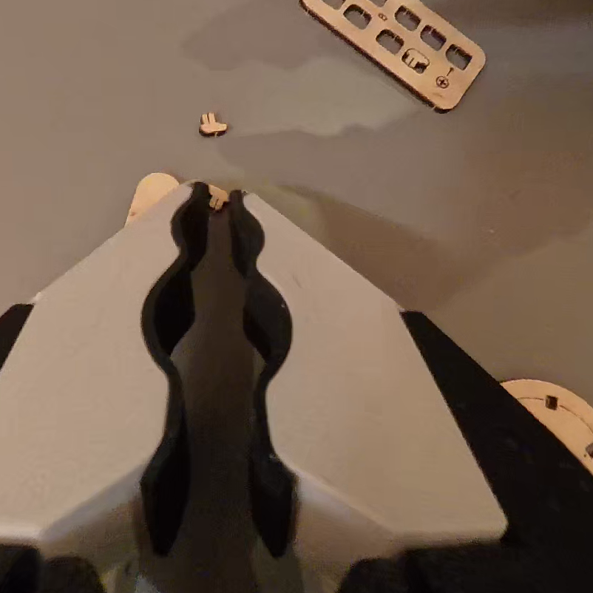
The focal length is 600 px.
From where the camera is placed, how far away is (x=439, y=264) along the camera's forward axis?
166 millimetres

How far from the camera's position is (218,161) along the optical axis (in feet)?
0.502

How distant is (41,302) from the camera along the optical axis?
9.3cm

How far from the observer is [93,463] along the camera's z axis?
70 mm

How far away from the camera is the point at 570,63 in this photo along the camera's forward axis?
0.188m

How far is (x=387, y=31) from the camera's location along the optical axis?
0.170 metres

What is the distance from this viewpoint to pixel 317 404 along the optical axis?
0.268 ft

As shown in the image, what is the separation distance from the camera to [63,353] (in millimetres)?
85

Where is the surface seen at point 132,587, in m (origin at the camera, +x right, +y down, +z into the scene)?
(-0.037, 0.063, 0.130)

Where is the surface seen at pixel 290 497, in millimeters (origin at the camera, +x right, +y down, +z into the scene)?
(-1, 24, 73)

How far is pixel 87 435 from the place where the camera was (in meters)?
0.073
